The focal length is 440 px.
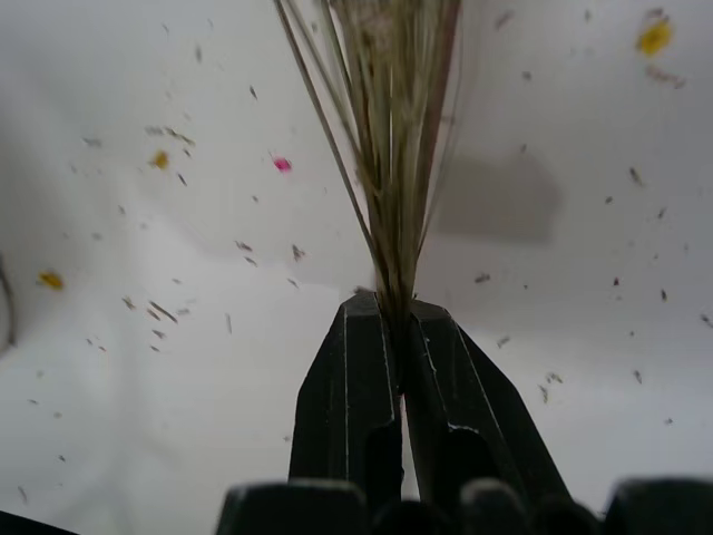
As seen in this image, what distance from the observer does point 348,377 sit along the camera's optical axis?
6.9 centimetres

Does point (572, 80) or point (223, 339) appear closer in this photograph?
point (572, 80)

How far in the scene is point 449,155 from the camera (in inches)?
3.88

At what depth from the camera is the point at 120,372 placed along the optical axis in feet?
0.468

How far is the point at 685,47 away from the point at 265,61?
85mm

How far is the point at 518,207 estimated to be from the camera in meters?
0.102

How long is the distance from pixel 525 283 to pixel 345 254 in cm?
4.5

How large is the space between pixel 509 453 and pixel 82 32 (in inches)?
4.84

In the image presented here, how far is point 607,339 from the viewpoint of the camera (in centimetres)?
11.4

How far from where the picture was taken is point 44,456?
0.165 m

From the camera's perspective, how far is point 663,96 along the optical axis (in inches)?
3.51

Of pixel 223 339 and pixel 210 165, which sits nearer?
pixel 210 165

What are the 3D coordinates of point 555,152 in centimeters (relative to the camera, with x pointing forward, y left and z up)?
(9.6, -4.5, 2.5)

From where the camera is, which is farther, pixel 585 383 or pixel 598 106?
pixel 585 383

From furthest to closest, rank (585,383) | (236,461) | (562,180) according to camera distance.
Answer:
(236,461) → (585,383) → (562,180)

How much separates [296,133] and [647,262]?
88mm

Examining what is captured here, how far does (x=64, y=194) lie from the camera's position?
0.119 meters

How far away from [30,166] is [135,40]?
4.8 centimetres

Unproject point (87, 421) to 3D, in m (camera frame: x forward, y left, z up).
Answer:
(0.155, 0.094, -0.055)

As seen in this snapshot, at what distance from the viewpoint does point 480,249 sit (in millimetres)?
107

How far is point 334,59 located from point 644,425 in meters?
0.127

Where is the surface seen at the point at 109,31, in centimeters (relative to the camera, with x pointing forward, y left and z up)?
(10.0, 5.6, 5.4)

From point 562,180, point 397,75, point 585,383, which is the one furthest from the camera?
point 585,383
